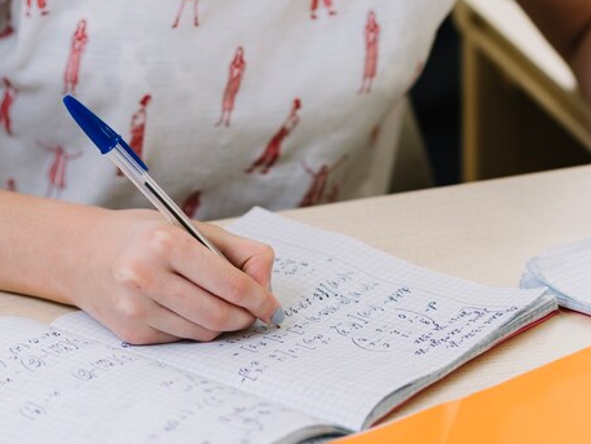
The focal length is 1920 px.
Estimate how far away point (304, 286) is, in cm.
91.0
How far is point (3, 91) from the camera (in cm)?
111.2
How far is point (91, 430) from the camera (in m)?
0.772
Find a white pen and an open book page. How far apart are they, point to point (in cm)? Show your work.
White pen: pixel (131, 166), depth ≈ 84.2 cm
Open book page: pixel (347, 325), depth ≈ 86.8 cm
Difference in the image plane ≈ 11.6 cm
Depth difference = 86.8 − 84.2 = 2.6 cm
Distance = √(difference in the image plane² + depth difference²) = √(11.6² + 2.6²) = 11.9 cm
